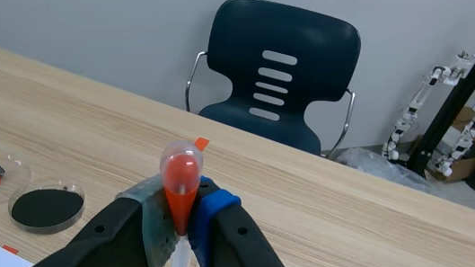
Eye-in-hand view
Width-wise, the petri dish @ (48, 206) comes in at 9.0 centimetres.
